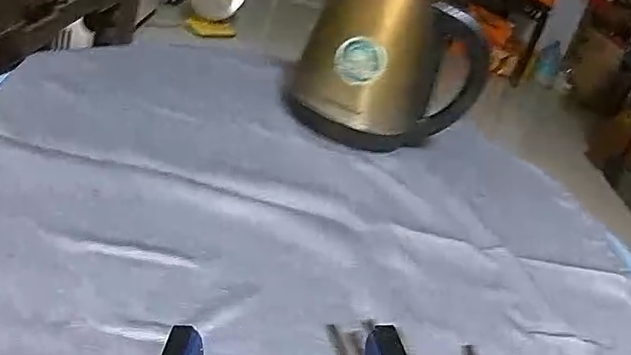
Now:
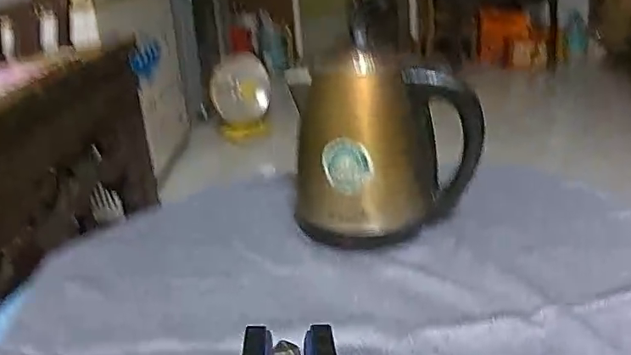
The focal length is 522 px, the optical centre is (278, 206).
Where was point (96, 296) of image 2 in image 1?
[77, 99]
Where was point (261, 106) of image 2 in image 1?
[231, 10]
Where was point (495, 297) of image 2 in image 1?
[455, 223]
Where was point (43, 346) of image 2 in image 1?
[14, 128]
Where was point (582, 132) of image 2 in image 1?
[524, 148]
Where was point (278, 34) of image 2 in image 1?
out of view
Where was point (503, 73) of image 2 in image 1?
hidden
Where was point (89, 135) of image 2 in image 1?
out of view
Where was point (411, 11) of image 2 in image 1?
out of view
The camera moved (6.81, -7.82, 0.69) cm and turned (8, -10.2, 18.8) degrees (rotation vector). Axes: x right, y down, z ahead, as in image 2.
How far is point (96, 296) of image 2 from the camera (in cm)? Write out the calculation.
Same point in image 1: (77, 99)
Lens distortion: too large to triangulate
Estimated depth ~ 53.5 cm
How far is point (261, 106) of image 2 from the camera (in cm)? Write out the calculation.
Same point in image 1: (231, 10)
Lens distortion: too large to triangulate
Estimated depth ~ 270.7 cm
